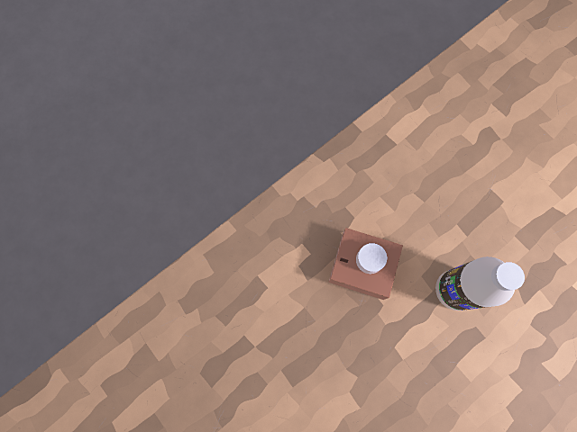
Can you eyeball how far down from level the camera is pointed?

75°.

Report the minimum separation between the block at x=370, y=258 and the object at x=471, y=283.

0.07 m.

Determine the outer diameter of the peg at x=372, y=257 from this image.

0.04 m.

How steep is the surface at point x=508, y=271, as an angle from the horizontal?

0°.

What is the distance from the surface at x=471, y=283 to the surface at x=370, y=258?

0.13 m.

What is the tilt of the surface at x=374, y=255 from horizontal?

0°.

